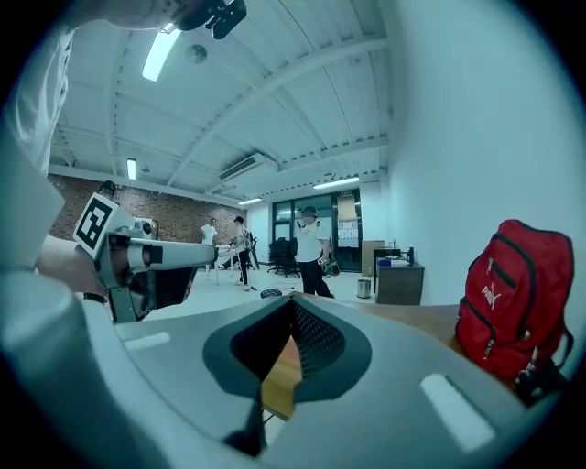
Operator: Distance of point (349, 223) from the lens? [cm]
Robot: Roughly 389.6 cm.
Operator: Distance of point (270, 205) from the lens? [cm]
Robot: Roughly 519.0 cm.
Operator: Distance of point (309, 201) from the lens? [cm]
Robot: Roughly 462.9 cm.
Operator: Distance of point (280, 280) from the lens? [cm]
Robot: Roughly 321.7 cm.
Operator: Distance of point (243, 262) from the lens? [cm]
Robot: Roughly 273.7 cm.
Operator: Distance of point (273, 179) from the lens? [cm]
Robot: Roughly 387.2 cm.
